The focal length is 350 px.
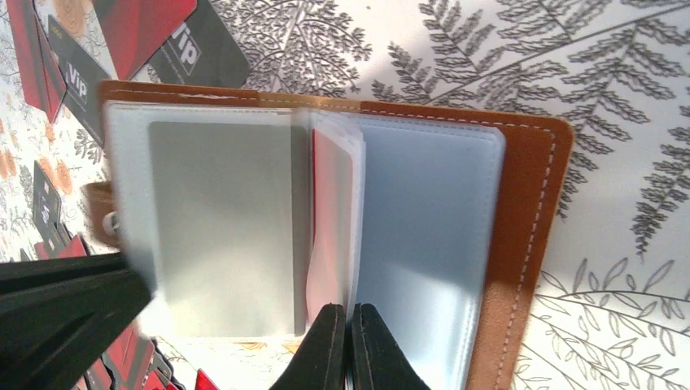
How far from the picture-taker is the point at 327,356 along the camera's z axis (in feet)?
0.211

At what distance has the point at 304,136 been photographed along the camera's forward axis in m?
0.114

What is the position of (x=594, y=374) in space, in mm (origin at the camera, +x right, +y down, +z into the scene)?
(67, 47, 93)

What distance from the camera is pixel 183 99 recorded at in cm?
11.4

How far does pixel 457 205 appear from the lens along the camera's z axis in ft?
0.309

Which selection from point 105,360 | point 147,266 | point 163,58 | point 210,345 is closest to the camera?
point 147,266

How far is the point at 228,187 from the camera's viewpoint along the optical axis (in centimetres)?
11.9

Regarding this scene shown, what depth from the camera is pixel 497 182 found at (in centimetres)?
9.1

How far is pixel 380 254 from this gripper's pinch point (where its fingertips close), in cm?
2.1

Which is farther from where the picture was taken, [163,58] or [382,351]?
[163,58]

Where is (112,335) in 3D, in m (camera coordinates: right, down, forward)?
(-0.084, 0.049, 0.125)

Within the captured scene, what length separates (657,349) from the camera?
8.4cm

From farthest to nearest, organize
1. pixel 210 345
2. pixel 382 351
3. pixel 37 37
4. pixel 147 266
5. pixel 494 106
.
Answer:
1. pixel 37 37
2. pixel 210 345
3. pixel 147 266
4. pixel 494 106
5. pixel 382 351

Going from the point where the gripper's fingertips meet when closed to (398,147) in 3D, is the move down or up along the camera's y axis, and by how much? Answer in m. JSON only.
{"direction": "up", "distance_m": 0.048}

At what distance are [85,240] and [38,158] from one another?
94 mm

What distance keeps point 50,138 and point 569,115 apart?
0.359 m

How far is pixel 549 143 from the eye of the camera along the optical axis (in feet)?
0.281

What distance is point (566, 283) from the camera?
0.302ft

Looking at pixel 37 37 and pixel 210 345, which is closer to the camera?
pixel 210 345

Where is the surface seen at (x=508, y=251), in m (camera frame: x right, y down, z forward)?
(0.045, 0.015, 0.096)

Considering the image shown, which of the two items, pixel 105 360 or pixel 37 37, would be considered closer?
pixel 37 37

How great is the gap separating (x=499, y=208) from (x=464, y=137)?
0.072 feet

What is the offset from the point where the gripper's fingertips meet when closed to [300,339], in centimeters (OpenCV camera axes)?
(-2.0, 2.3, 4.5)

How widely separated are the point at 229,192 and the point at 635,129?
0.372 feet

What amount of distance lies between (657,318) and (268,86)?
0.138 meters

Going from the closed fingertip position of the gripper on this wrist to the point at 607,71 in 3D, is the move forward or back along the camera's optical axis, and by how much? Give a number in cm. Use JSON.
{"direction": "back", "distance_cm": 1.7}

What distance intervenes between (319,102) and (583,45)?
7.7cm
